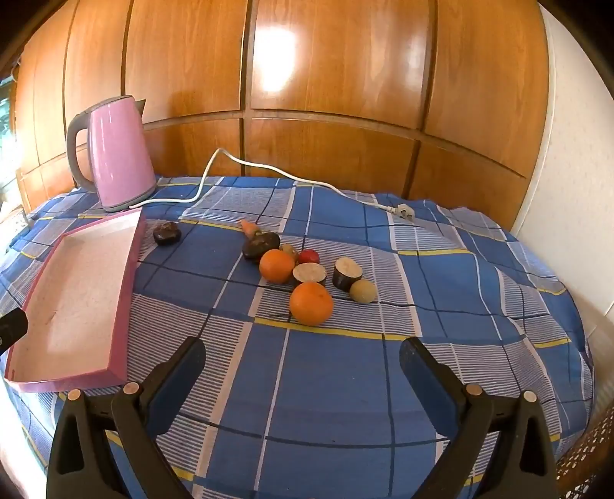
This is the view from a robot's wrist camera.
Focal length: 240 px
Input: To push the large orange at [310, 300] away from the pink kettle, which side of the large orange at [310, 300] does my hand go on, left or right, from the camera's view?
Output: left
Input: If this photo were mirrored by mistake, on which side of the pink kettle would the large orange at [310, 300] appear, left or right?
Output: left
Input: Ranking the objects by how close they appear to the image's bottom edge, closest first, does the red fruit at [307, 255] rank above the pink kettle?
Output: yes
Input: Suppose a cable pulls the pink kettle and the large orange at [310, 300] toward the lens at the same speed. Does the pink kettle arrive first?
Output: no
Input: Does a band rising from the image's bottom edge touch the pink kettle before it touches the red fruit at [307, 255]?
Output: no
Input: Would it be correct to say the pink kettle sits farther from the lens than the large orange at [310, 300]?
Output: yes
